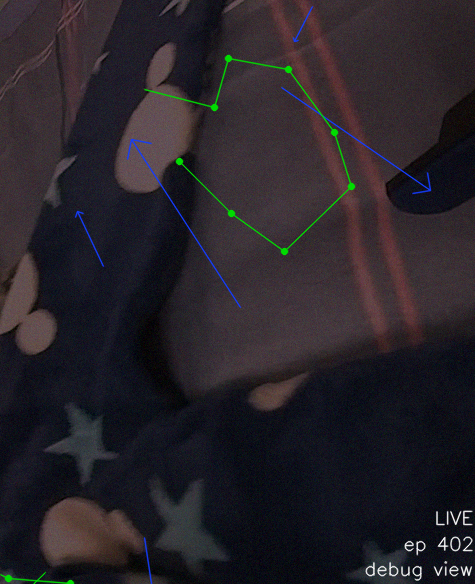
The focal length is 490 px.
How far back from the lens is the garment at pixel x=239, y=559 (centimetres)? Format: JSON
{"estimate_cm": 17.8}
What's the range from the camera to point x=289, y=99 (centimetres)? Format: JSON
{"estimate_cm": 21.4}
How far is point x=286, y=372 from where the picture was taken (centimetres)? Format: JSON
{"estimate_cm": 19.8}
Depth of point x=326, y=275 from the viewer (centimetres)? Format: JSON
{"estimate_cm": 19.2}
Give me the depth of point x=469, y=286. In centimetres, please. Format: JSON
{"estimate_cm": 15.2}
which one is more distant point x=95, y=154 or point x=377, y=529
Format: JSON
{"estimate": "point x=95, y=154"}
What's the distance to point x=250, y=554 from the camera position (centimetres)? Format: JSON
{"estimate_cm": 17.5}
